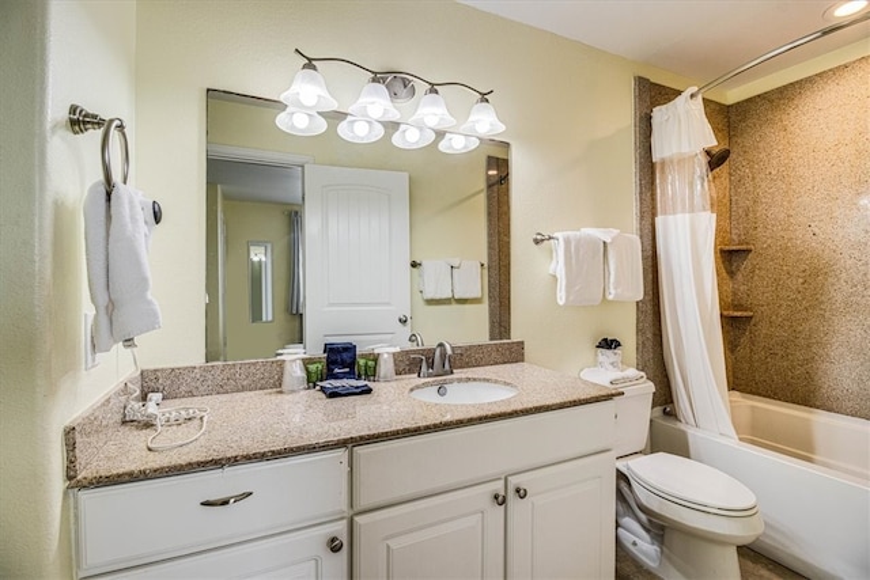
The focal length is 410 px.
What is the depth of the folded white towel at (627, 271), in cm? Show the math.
Opposite edges: (623, 232), (624, 301)
True size ~ 33.9 cm
Size in the image = sqrt((624 - 623)**2 + (301 - 232)**2) = 69 px
Distance from the camera = focal length * true size / size in the image = 410 * 33.9 / 69 = 201.4 cm
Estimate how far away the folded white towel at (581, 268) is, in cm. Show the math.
Opposite edges: (578, 231), (578, 306)
True size ~ 35.3 cm
Size in the image = 306 - 231 = 75 px
Distance from the camera = focal length * true size / size in the image = 410 * 35.3 / 75 = 193.0 cm
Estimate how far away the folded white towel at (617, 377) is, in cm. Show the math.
Opposite edges: (579, 375), (647, 378)
True size ~ 32.3 cm
Size in the image = sqrt((647 - 579)**2 + (378 - 375)**2) = 68 px
Distance from the camera = focal length * true size / size in the image = 410 * 32.3 / 68 = 194.7 cm
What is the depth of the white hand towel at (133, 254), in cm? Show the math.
Opposite edges: (127, 185), (136, 338)
True size ~ 32.2 cm
Size in the image = sqrt((136 - 127)**2 + (338 - 185)**2) = 153 px
Distance from the camera = focal length * true size / size in the image = 410 * 32.2 / 153 = 86.3 cm
